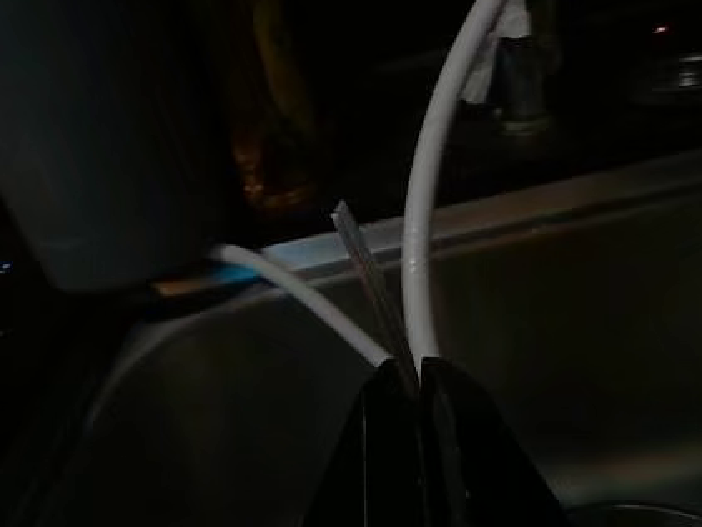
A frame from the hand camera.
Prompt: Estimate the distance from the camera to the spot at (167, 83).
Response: 33.0 centimetres, roughly.

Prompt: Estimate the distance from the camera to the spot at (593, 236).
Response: 36.3 centimetres, roughly.

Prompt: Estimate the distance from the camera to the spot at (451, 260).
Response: 36.5 centimetres, roughly.

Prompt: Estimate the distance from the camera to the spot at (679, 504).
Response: 38.9 centimetres, roughly.

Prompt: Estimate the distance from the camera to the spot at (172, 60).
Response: 33.3 centimetres, roughly.

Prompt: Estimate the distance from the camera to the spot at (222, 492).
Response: 36.3 centimetres, roughly.

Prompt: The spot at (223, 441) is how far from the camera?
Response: 36.0 centimetres or so.

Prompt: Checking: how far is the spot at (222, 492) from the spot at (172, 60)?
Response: I'd say 23.0 centimetres.

